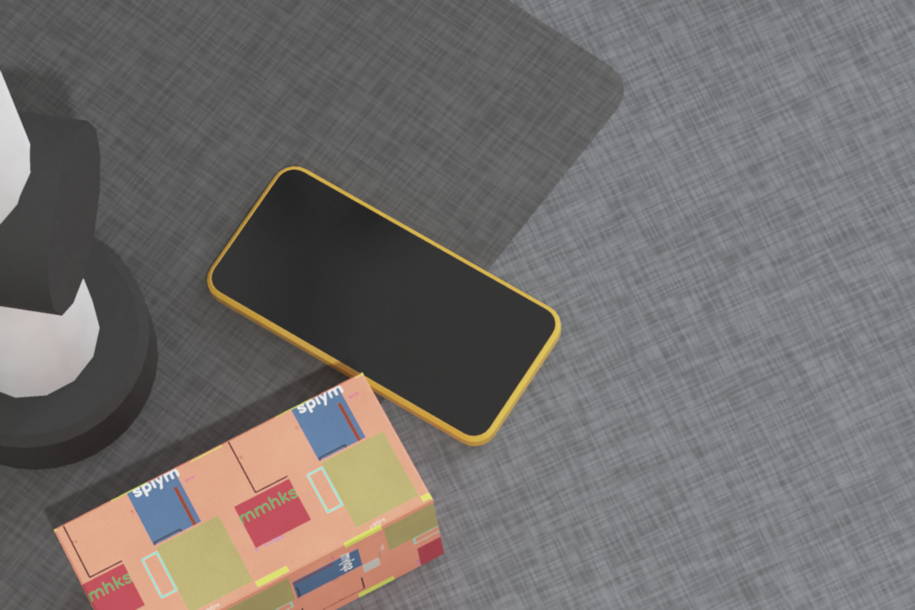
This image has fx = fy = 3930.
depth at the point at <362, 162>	1.68 metres.
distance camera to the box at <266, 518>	1.55 metres.
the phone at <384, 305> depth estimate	1.65 metres.
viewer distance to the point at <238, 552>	1.55 metres.
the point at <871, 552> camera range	1.60 metres.
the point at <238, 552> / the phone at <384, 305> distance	0.15 metres.
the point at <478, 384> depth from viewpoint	1.63 metres.
